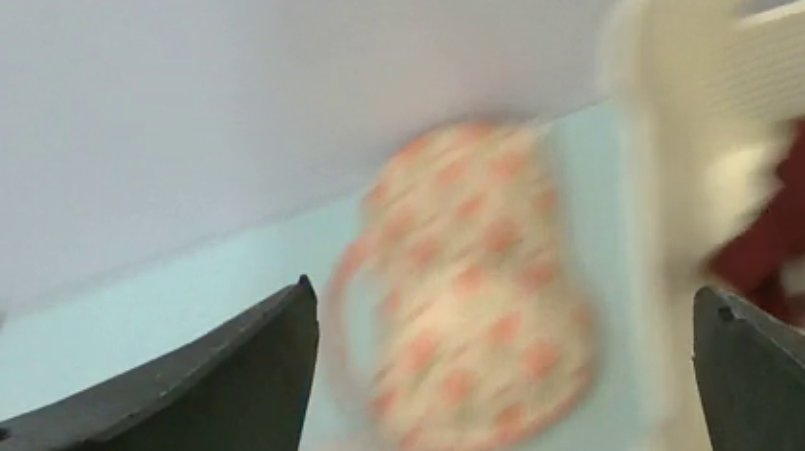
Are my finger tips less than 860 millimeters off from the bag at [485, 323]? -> Yes
